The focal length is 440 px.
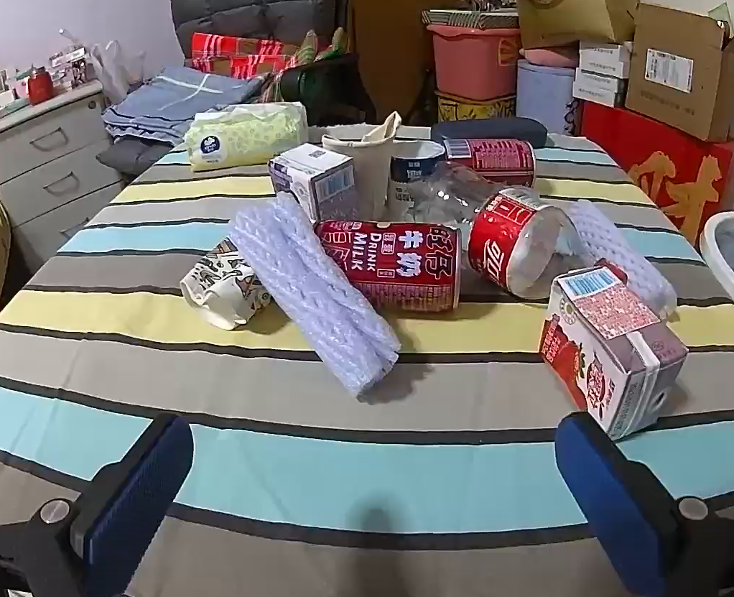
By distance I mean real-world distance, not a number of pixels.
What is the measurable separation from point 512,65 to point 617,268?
1.03 meters

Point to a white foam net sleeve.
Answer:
(317, 299)

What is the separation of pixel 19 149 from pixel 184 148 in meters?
0.78

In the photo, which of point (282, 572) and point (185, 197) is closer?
point (282, 572)

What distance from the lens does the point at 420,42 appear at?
1.08m

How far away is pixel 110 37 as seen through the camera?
113.7 centimetres

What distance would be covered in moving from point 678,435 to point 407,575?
14.6 centimetres

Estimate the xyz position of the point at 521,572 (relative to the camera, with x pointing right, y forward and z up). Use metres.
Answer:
(0.056, 0.133, -0.101)

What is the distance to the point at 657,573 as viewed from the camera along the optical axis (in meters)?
0.05

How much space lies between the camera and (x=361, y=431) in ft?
0.63

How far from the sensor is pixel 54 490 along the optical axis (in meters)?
0.16

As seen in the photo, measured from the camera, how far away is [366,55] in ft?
3.32

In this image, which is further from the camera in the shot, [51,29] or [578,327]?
[51,29]

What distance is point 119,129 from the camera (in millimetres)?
772

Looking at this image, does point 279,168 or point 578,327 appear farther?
point 279,168

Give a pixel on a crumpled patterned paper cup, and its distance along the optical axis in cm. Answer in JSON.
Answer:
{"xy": [223, 287], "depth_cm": 22.7}

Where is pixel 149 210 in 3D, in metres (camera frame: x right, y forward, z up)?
(-0.214, 0.392, 0.085)

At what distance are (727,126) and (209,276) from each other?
1043mm

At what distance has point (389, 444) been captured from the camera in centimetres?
18.7
